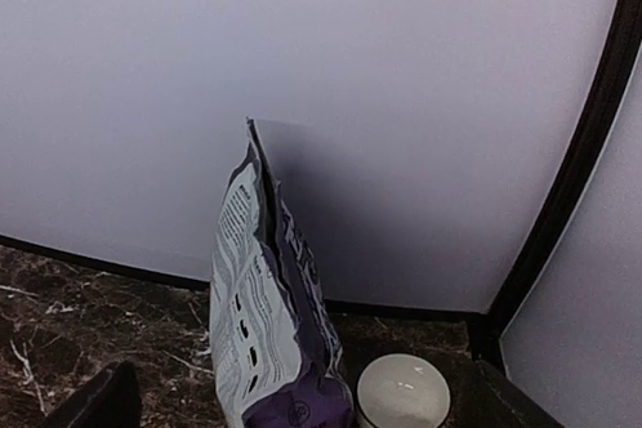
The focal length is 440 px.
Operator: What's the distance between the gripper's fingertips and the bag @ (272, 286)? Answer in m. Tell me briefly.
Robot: The bag is 0.233 m away.
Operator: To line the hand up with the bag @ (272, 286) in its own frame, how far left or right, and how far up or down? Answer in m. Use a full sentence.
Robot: Move the gripper 0.019 m to the left and 0.133 m down.
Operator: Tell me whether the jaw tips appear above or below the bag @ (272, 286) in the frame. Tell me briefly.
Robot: The jaw tips appear below the bag @ (272, 286) in the frame.
